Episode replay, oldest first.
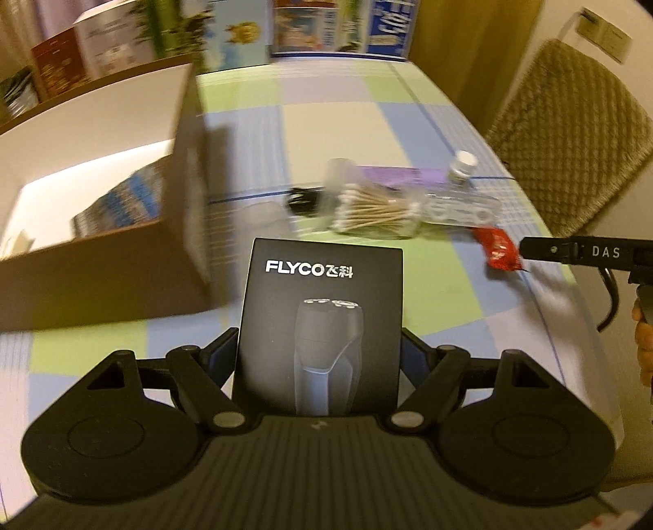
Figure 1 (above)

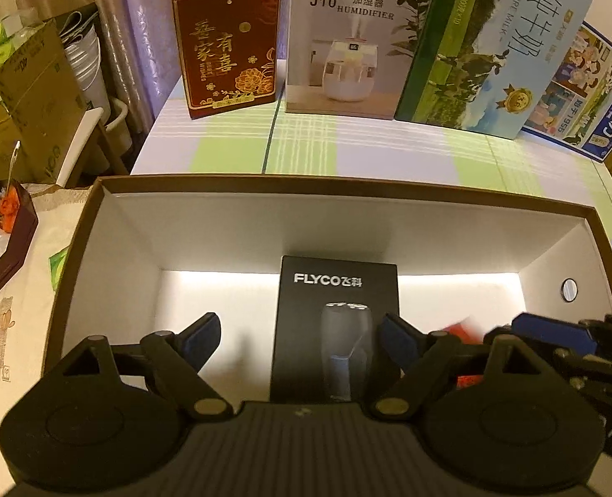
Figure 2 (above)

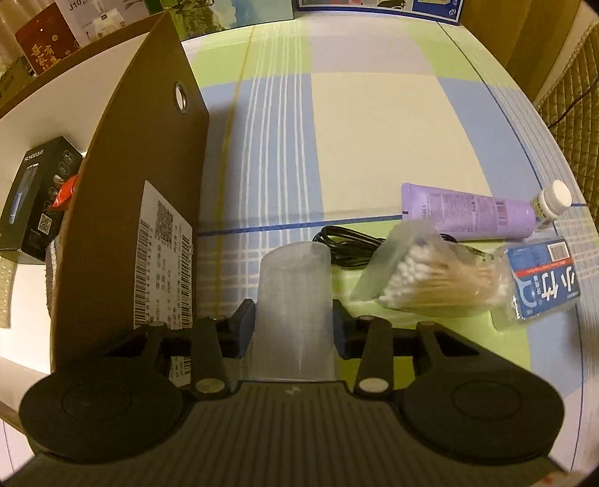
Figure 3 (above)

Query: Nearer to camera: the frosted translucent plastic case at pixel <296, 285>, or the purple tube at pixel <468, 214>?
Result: The frosted translucent plastic case.
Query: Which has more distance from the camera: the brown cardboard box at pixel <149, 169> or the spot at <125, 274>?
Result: The brown cardboard box at pixel <149, 169>.
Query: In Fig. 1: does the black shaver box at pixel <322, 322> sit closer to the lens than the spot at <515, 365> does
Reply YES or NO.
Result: NO.
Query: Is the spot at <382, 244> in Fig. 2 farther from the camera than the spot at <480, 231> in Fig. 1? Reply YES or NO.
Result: NO.
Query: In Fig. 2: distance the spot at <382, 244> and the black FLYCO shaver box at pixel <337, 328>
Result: 6.2 cm.
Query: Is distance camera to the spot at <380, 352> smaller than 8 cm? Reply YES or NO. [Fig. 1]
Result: NO.
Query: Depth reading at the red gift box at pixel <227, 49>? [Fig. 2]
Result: 26.1 cm.
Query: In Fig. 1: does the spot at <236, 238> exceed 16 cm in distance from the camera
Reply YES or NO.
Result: YES.
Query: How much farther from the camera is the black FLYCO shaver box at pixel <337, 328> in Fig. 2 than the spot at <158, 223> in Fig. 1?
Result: 4.6 cm.
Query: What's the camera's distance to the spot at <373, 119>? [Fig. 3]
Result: 22.4 cm.
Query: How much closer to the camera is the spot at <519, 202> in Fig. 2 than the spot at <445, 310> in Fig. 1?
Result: 8.9 cm.
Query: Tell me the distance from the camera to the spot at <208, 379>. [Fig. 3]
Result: 6.2 cm.
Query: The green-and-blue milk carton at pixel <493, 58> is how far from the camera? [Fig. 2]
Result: 25.0 cm.
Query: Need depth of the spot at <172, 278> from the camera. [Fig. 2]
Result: 23.2 cm.
